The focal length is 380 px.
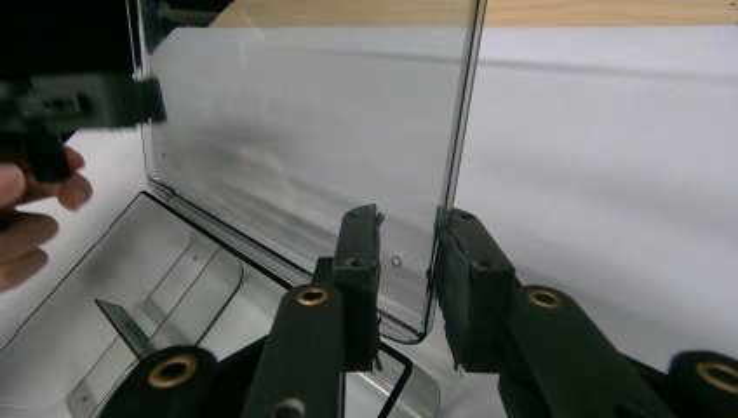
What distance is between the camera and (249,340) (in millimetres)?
177

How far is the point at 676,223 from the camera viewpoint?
0.132m

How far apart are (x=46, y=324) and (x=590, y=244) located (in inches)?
9.86

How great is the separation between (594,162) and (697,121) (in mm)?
40

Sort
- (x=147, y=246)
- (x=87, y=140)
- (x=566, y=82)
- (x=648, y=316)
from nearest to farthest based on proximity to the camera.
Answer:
(x=648, y=316), (x=566, y=82), (x=147, y=246), (x=87, y=140)

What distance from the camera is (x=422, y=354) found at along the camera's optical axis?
0.144 meters

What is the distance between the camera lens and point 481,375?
0.132m

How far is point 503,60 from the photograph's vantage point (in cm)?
21.2

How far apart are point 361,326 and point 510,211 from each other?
4.31 inches

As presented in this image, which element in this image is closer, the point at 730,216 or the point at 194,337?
the point at 730,216

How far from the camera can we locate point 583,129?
0.168 m

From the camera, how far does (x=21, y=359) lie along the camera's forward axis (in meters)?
0.183

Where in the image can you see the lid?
(305, 131)

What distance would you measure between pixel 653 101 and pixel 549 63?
54mm

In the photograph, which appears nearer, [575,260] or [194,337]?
[575,260]

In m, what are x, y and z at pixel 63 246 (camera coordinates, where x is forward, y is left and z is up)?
(0.304, 0.247, -0.031)

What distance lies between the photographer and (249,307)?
18.8 centimetres

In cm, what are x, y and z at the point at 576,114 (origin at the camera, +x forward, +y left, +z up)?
(17.3, -9.6, 4.4)
